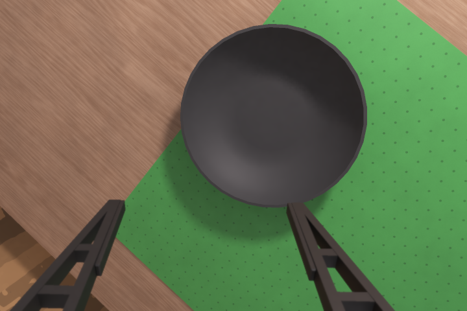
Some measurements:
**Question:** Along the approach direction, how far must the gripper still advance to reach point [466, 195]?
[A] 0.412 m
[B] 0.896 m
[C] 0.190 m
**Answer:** C

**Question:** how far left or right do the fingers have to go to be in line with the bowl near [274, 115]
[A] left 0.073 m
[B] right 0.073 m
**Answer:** B

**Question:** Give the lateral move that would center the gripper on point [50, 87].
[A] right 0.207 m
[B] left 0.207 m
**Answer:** B

